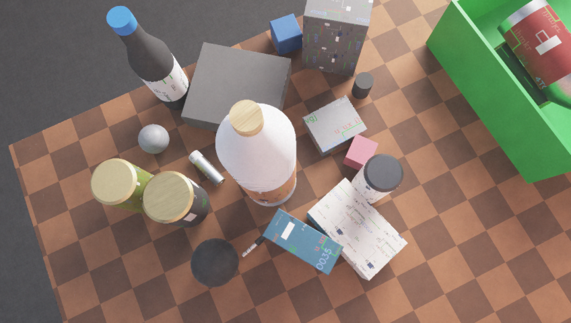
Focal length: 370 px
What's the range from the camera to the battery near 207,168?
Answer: about 24.4 inches
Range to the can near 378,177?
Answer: about 19.5 inches
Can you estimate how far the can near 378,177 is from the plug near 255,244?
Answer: about 9.1 inches
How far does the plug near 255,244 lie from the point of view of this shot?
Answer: about 23.7 inches
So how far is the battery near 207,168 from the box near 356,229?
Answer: about 10.2 inches
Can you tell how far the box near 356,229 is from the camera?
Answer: about 21.6 inches
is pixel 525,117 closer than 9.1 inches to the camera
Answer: no
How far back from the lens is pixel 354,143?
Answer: about 23.6 inches
